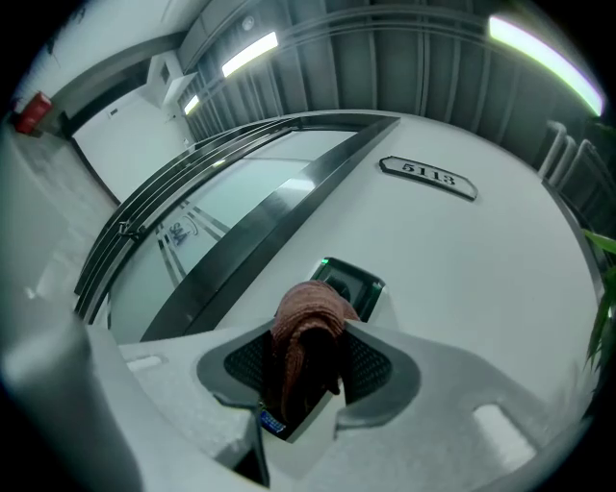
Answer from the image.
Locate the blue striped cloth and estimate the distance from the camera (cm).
This image doesn't seem to have a blue striped cloth in it.
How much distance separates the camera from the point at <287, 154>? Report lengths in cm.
It's 66.5 centimeters away.
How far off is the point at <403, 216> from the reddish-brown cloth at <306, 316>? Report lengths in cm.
Roughly 24.2 centimeters in a straight line.
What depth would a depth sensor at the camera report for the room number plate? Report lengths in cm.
It's roughly 27.9 centimeters from the lens.
